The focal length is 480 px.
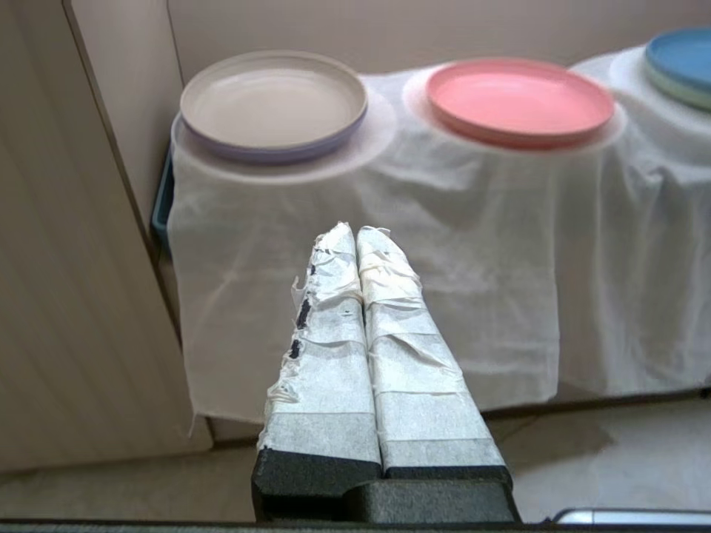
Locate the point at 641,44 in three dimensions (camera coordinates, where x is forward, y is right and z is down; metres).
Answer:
(0.758, 0.427, -0.335)

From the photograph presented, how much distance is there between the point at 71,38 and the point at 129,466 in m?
0.646

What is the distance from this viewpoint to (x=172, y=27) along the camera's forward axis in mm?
638

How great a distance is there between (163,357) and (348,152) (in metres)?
0.310

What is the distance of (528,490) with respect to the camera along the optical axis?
72.4 cm

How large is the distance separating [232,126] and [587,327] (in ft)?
1.487

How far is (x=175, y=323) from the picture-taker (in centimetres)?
50.4

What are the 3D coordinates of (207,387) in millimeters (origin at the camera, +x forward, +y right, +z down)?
(476, -151, 123)

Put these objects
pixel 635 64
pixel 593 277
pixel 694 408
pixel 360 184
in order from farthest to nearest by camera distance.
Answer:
pixel 694 408 → pixel 635 64 → pixel 593 277 → pixel 360 184

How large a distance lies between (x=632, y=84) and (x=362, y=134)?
1.163 feet

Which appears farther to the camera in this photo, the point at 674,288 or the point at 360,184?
the point at 674,288

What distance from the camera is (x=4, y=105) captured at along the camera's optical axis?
1.030ft

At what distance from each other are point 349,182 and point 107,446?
20.82 inches

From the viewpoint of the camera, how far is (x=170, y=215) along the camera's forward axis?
431 mm

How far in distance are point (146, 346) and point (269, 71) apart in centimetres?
35.1

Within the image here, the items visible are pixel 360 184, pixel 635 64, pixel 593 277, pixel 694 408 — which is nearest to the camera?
pixel 360 184

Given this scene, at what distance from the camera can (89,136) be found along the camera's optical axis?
13.44 inches

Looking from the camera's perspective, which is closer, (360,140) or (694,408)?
(360,140)

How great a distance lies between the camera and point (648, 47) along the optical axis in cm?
62.8

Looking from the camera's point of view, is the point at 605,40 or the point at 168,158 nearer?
the point at 168,158

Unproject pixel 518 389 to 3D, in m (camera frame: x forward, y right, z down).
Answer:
(0.514, 0.168, 0.129)

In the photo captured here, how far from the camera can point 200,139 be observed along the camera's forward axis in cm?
44.9

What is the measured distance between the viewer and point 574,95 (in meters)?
0.564
